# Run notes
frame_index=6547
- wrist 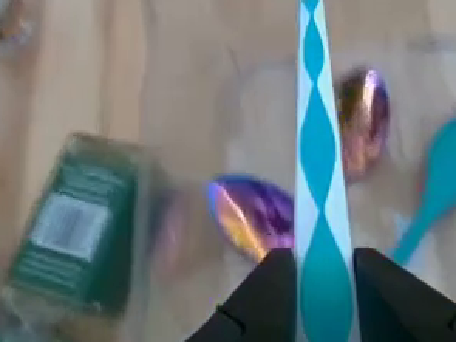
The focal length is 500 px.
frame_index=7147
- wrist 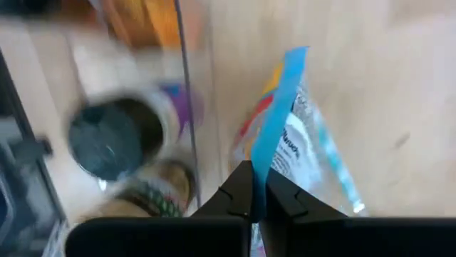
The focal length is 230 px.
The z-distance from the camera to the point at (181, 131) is 0.154m.
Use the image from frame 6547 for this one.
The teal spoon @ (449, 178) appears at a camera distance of 0.220m.
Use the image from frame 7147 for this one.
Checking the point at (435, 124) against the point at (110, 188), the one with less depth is the point at (435, 124).
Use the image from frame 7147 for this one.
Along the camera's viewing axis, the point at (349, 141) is 0.198m out.
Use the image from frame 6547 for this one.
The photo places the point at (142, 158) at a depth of 0.233m.
